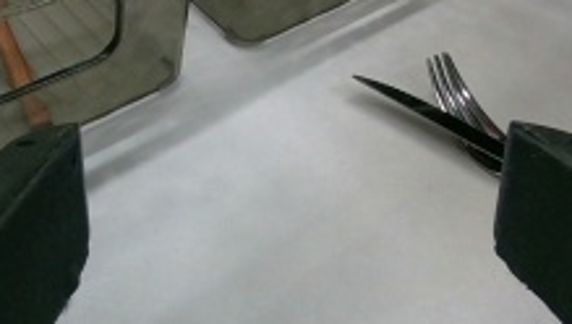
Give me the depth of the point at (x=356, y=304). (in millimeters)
Roughly 184 millimeters from the viewpoint.
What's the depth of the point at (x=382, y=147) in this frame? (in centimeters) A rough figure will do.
Approximately 23 centimeters.
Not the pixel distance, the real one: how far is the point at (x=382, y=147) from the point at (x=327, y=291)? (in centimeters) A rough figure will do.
7 centimeters
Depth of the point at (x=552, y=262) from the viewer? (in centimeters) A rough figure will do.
It's 9 centimeters away.
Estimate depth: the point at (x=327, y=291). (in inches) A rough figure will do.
It's roughly 7 inches from the lens.
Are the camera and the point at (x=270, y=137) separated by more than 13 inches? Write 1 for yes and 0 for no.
0
